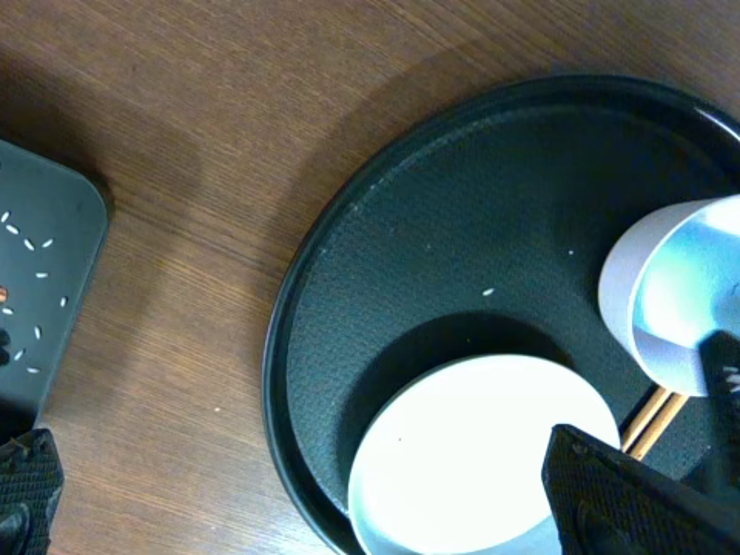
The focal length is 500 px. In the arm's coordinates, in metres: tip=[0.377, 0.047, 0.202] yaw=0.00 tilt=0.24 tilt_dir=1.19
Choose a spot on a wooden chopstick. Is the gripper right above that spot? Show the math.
Wooden chopstick: at (672, 409)
Where the gripper would land: (274, 252)
Error right in the picture ≈ 0.280 m
Error up in the picture ≈ -0.113 m
Picture right, in the arm's axes = (cos(yaw), sin(yaw)) = (cos(0.00), sin(0.00)) = (1.000, 0.000)
Picture up, in the arm's axes = (-sin(yaw), cos(yaw)) = (0.000, 1.000)
Move = error right × picture right + error up × picture up = 0.280 × (1.000, 0.000) + (-0.113) × (0.000, 1.000) = (0.280, -0.113) m
New position = tip + move = (0.377, 0.047) + (0.280, -0.113) = (0.657, -0.066) m
Length of the move = √(0.280² + (-0.113)²) = 0.302 m
Lined up (within 0.02 m)? 0.302 ≥ 0.02, so no
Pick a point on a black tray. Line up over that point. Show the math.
Black tray: at (492, 205)
Where the gripper would land: (274, 252)
Error right in the picture ≈ 0.133 m
Error up in the picture ≈ 0.029 m
Picture right, in the arm's axes = (cos(yaw), sin(yaw)) = (cos(0.00), sin(0.00)) = (1.000, 0.000)
Picture up, in the arm's axes = (-sin(yaw), cos(yaw)) = (0.000, 1.000)
Move = error right × picture right + error up × picture up = 0.133 × (1.000, 0.000) + 0.029 × (0.000, 1.000) = (0.133, 0.029) m
New position = tip + move = (0.377, 0.047) + (0.133, 0.029) = (0.510, 0.076) m
Length of the move = √(0.133² + 0.029²) = 0.136 m
Lined up to begin with (within 0.02 m)? 0.136 ≥ 0.02, so no
